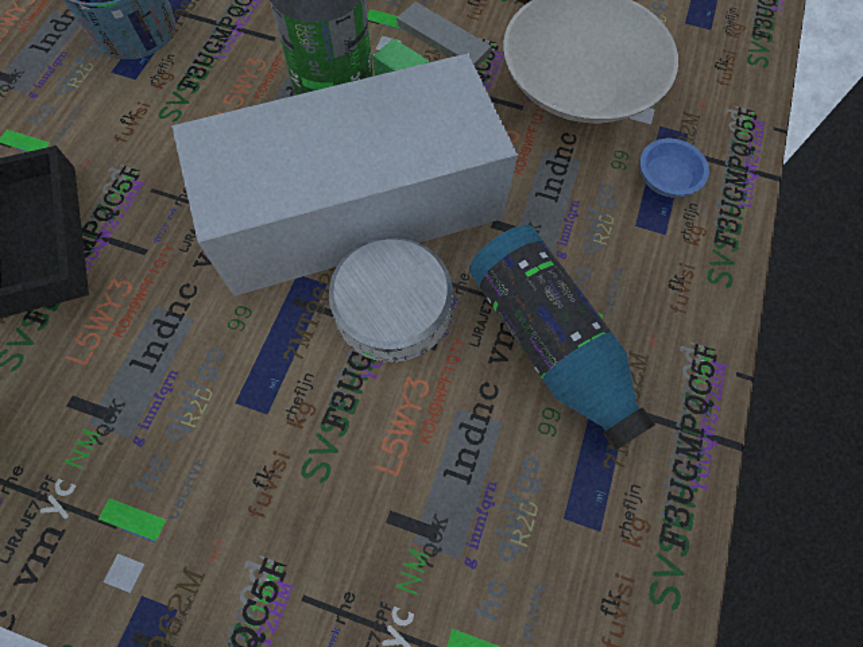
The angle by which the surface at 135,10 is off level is 89°.
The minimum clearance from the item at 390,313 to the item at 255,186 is 0.4 cm.
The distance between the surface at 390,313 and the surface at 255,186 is 11.9 cm.
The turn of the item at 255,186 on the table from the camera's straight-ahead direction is 69°.
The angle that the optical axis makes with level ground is 67°.
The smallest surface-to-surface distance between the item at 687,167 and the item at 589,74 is 2.7 cm.
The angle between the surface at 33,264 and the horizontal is 0°.
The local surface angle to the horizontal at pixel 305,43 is 90°.
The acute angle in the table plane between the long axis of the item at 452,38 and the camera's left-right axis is 38°.
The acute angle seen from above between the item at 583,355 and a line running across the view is 60°.
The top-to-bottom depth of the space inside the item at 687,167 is 1.0 cm.
